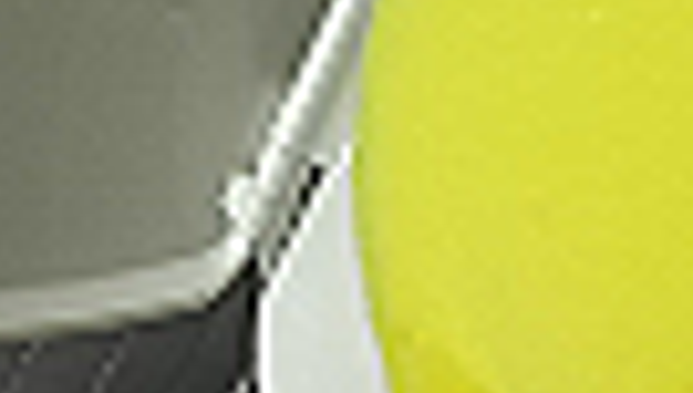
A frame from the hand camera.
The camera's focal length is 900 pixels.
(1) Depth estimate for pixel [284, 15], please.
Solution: 358 mm
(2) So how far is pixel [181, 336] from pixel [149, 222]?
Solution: 542 mm
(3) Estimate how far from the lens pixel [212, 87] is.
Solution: 367 mm
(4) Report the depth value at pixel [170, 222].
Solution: 390 mm
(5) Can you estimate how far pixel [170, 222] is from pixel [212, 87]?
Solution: 61 mm
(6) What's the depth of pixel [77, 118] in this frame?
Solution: 354 mm
